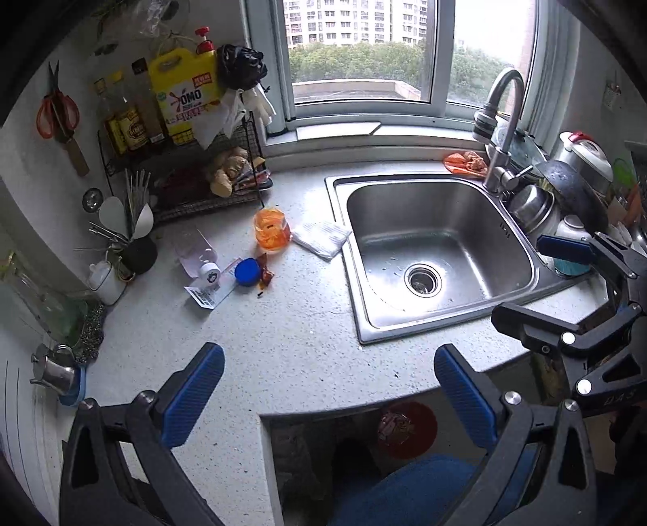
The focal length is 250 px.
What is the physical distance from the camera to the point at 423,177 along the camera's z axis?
22.51 inches

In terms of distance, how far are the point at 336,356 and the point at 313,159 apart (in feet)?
1.596

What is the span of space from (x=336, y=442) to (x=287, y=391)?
2.553 feet

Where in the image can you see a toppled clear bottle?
(196, 251)

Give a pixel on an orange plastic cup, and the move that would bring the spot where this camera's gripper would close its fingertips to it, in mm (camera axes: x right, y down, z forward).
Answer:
(271, 230), offset (-92, -104, 272)

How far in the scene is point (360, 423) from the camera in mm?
889

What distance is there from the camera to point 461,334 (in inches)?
12.97

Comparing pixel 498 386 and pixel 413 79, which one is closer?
pixel 413 79

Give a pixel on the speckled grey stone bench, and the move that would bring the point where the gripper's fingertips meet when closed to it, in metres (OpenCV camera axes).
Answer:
(283, 344), offset (-0.063, 0.070, 0.210)

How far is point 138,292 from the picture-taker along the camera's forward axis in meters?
0.403

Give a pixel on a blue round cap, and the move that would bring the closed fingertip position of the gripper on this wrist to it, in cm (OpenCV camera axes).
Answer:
(247, 272), offset (-13.1, -3.4, 26.3)

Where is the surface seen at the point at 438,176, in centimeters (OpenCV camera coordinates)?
(29.7, -25.3, 57.4)

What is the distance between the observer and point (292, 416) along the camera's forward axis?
285 mm

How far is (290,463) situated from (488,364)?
0.763 m

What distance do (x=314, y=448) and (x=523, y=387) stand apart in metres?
1.078

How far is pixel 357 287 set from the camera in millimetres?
383

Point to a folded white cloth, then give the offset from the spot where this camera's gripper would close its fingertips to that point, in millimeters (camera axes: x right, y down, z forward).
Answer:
(321, 238), offset (-10, -93, 312)

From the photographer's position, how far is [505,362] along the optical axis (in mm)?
295

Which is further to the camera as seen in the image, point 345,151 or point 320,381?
point 345,151

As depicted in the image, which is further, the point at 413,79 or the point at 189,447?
the point at 413,79

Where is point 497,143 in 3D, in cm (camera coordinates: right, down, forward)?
(46.6, -35.2, 48.8)

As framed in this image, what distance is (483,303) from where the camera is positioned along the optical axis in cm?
35.6

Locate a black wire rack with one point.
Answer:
[202,178]
